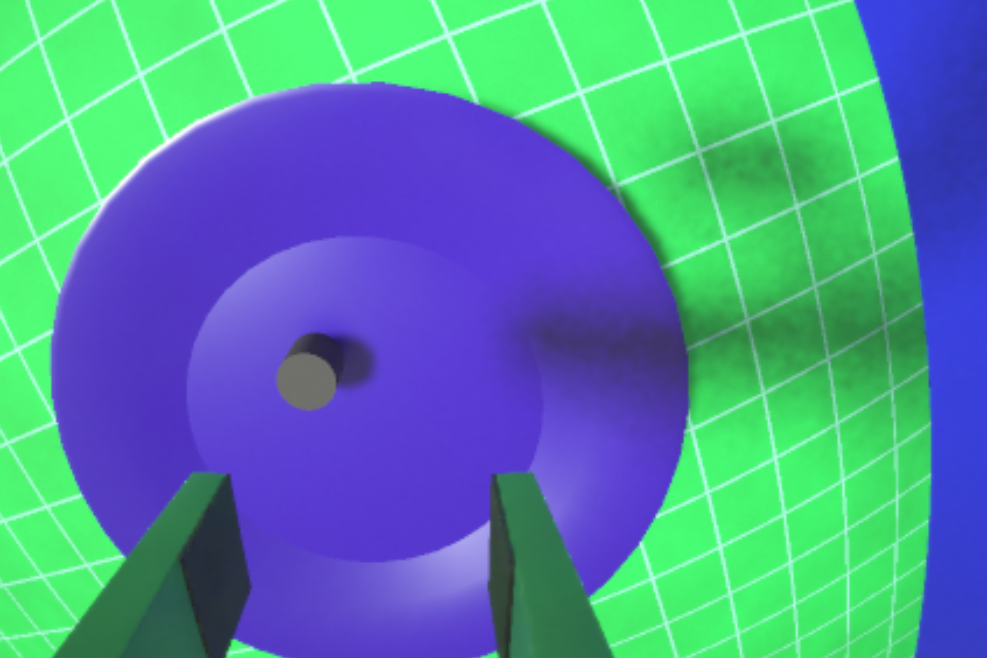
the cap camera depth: 18 centimeters
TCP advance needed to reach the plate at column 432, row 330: 12 centimeters
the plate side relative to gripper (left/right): Right
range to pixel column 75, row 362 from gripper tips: 15 centimeters
